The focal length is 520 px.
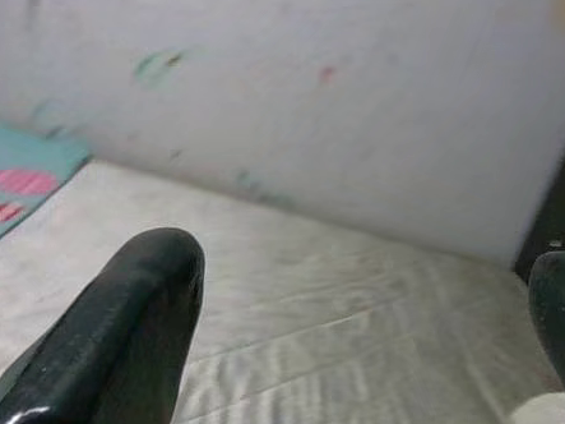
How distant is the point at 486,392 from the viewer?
0.880m

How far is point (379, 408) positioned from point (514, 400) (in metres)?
0.289

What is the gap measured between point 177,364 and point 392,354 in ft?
2.906

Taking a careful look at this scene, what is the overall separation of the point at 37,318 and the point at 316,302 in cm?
48.0

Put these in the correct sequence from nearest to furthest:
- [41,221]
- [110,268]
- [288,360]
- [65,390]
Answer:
1. [65,390]
2. [110,268]
3. [288,360]
4. [41,221]

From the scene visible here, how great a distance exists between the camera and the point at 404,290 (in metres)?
1.159

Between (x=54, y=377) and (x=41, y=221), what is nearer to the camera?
(x=54, y=377)

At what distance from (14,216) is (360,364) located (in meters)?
0.692

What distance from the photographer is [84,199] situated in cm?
116.7

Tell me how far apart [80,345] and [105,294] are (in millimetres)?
11

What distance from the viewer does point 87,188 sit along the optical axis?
3.986 ft

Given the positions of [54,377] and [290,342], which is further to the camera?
[290,342]

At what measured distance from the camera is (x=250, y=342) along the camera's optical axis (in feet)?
2.774

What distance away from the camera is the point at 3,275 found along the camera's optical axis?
0.855m

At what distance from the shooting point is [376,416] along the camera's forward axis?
755 millimetres

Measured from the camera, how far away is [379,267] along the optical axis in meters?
1.241

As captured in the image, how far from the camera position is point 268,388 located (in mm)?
755

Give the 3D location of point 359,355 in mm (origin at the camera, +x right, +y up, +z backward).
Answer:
(134, -249, -885)

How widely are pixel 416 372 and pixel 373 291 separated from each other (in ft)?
0.847

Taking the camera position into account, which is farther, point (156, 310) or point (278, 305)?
point (278, 305)

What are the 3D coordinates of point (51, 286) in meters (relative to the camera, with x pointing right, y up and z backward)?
(-0.362, -0.119, -0.861)

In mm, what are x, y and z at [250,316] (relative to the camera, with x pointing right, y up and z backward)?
(-53, -182, -915)

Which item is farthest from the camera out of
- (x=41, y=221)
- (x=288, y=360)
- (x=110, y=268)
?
(x=41, y=221)
